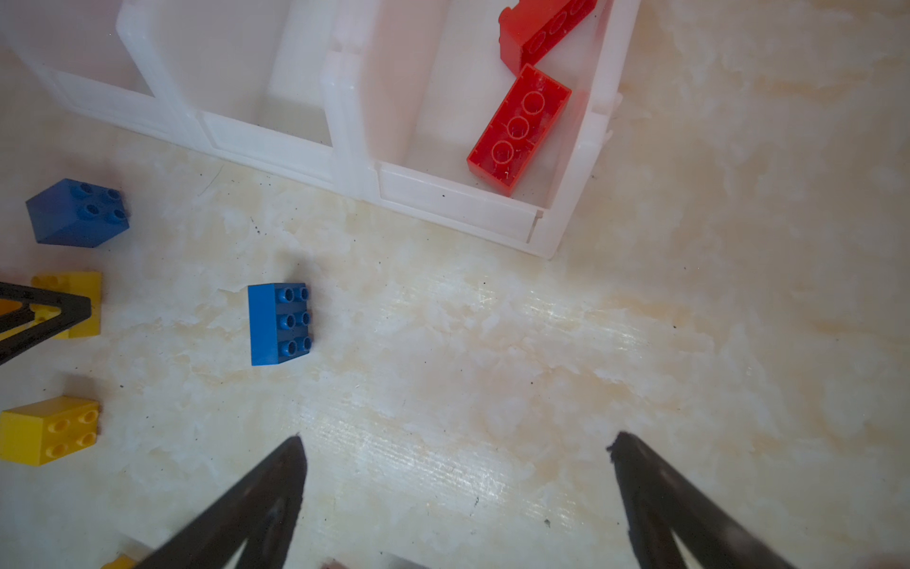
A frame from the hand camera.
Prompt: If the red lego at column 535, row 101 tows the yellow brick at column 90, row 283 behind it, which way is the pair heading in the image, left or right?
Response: right

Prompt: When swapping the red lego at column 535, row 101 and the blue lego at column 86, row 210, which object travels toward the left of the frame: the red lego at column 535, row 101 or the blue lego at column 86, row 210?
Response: the red lego

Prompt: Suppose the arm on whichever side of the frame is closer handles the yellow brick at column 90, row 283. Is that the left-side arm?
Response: yes

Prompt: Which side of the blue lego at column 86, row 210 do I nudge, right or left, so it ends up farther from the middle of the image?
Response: right

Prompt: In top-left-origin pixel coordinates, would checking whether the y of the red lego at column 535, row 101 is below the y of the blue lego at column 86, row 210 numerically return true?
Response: yes

